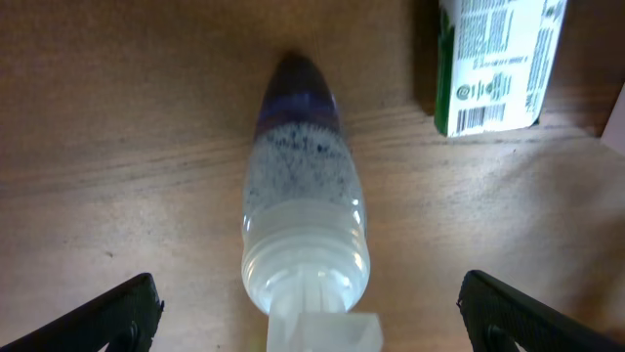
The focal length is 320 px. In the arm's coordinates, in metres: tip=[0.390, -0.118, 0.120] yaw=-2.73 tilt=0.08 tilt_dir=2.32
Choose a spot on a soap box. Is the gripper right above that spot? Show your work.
Soap box: pixel (500, 33)
Spot straight below the gripper: (307, 127)
Offset right in the picture ≈ 0.095 m
Offset up in the picture ≈ 0.061 m
Picture right, in the arm's axes = (cos(yaw), sin(yaw)) = (cos(-2.73), sin(-2.73)) = (-0.916, -0.400)
Picture up, in the arm's axes = (-sin(yaw), cos(yaw)) = (0.400, -0.916)
Move = offset right * picture right + offset up * picture up = 0.095 * (-0.916, -0.400) + 0.061 * (0.400, -0.916) = (-0.063, -0.094) m
Goal = tip + move = (0.390, -0.118) + (-0.063, -0.094) = (0.327, -0.212) m
Distance to move = sqrt((-0.063)^2 + (-0.094)^2) = 0.113 m
Lined up (within 0.02 m)? 0.113 >= 0.02, so no
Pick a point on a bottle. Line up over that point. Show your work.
Bottle: pixel (305, 270)
Spot straight below the gripper: (307, 127)
Offset right in the picture ≈ -0.001 m
Offset up in the picture ≈ 0.010 m (measured parallel to the ground, though from here the point appears below the landing spot)
Picture right, in the arm's axes = (cos(yaw), sin(yaw)) = (cos(-2.73), sin(-2.73)) = (-0.916, -0.400)
Picture up, in the arm's axes = (-sin(yaw), cos(yaw)) = (0.400, -0.916)
Move = offset right * picture right + offset up * picture up = -0.001 * (-0.916, -0.400) + 0.010 * (0.400, -0.916) = (0.005, -0.009) m
Goal = tip + move = (0.390, -0.118) + (0.005, -0.009) = (0.395, -0.127) m
Distance to move = sqrt(0.005^2 + (-0.009)^2) = 0.010 m
Lined up to begin with (within 0.02 m)? 0.010 < 0.02, so yes
